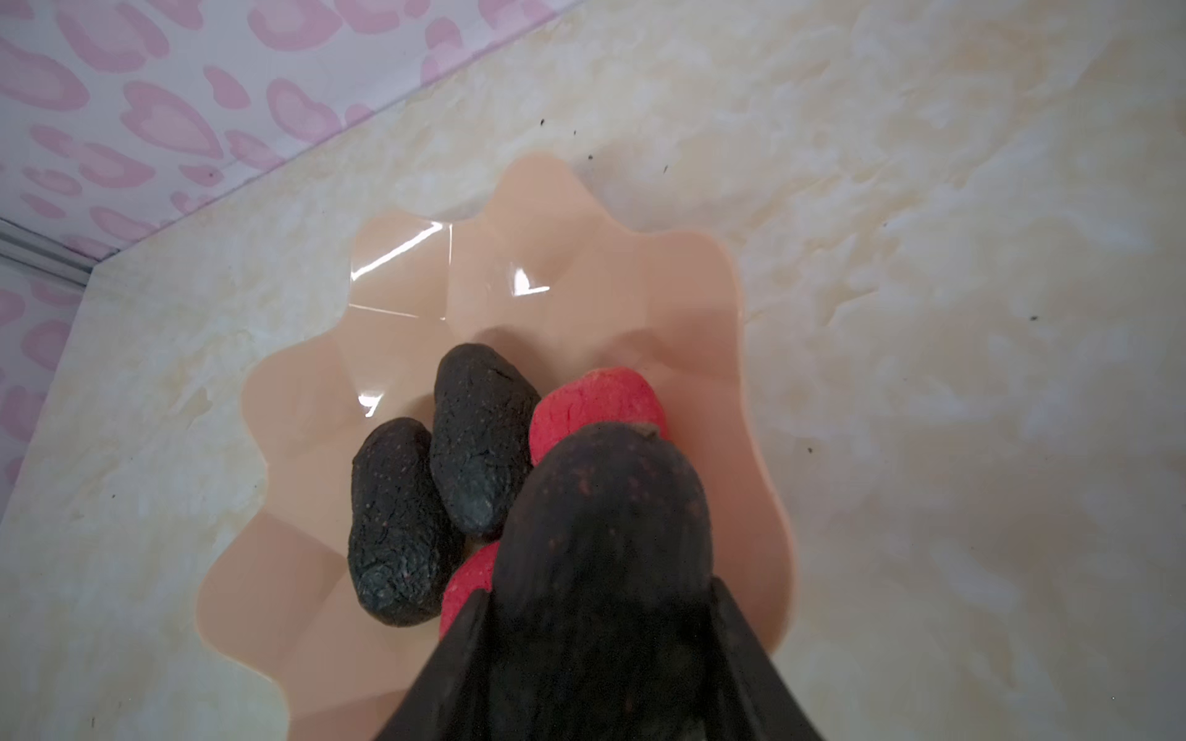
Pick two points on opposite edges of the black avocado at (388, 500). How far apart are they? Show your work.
Actual span ≈ 7.9 cm
Edge pixels: (368, 436), (427, 619)
Span in the image = √((427 - 368)² + (619 - 436)²) = 192 px
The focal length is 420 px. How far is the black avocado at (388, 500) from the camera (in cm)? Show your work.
Depth = focal length · actual span / span in the image = 420 · 7.9 / 192 = 17.3 cm
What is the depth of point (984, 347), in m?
0.16
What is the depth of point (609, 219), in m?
0.18
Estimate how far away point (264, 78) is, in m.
0.37
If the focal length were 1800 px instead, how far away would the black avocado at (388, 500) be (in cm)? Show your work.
Depth = focal length · actual span / span in the image = 1800 · 7.9 / 192 = 74.1 cm
